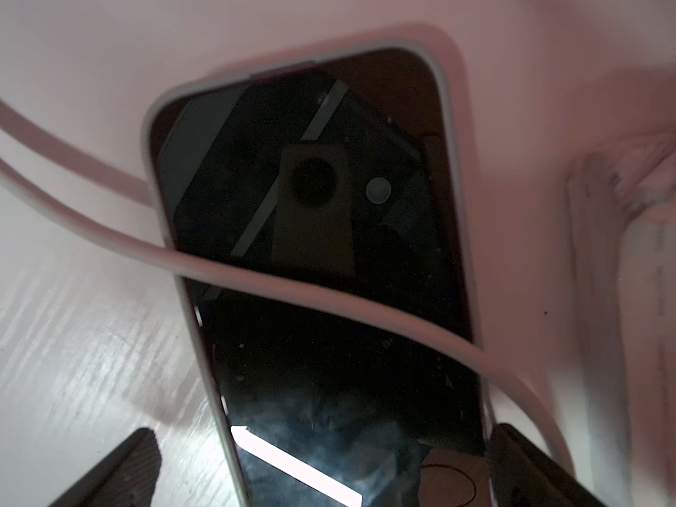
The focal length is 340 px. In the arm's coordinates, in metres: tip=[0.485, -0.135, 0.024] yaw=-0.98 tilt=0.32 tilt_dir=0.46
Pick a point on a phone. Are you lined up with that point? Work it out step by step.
Phone: pixel (328, 424)
Spot straight below the gripper: (322, 425)
Error right in the picture ≈ 0.002 m
Error up in the picture ≈ 0.000 m
Picture right, in the arm's axes = (cos(yaw), sin(yaw)) = (cos(-0.98), sin(-0.98)) = (0.557, -0.830)
Picture up, in the arm's axes = (-sin(yaw), cos(yaw)) = (0.830, 0.557)
Move = error right × picture right + error up × picture up = 0.002 × (0.557, -0.830) + 0.000 × (0.830, 0.557) = (0.001, -0.002) m
Goal = tip + move = (0.485, -0.135) + (0.001, -0.002) = (0.486, -0.137) m
Distance to move = √(0.001² + (-0.002)²) = 0.002 m
Lined up (within 0.02 m)? 0.002 < 0.02, so yes
